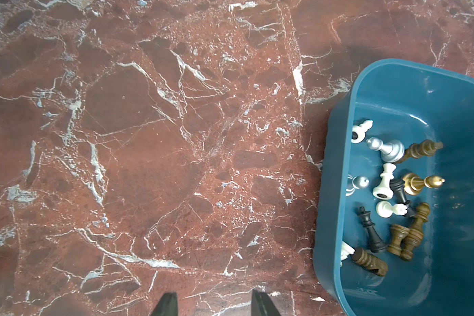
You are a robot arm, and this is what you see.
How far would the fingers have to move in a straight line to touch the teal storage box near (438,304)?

about 29.5 centimeters

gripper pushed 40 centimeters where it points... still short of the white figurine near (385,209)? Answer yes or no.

no

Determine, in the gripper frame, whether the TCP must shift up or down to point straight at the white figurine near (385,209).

down

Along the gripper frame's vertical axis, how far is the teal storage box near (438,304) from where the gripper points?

14.2 centimeters down

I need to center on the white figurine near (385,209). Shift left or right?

right

